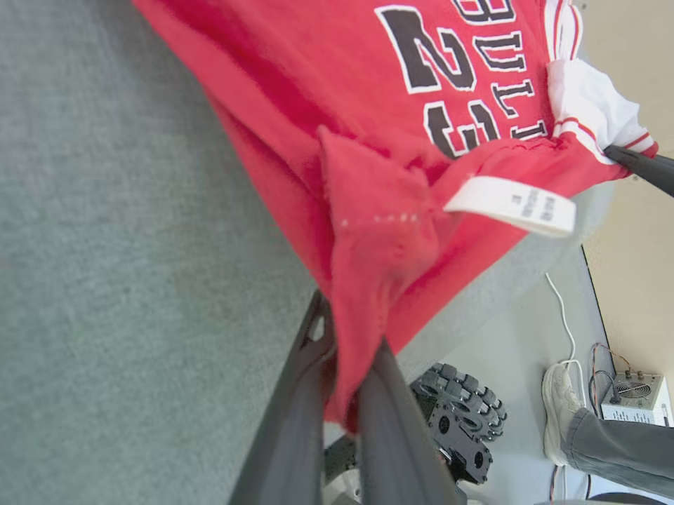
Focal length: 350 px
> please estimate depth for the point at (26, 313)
8.1 cm.
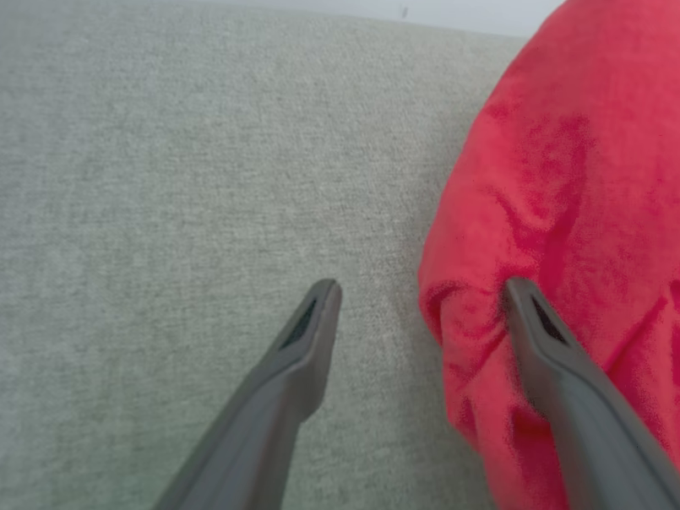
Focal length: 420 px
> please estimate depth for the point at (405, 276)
12.9 cm.
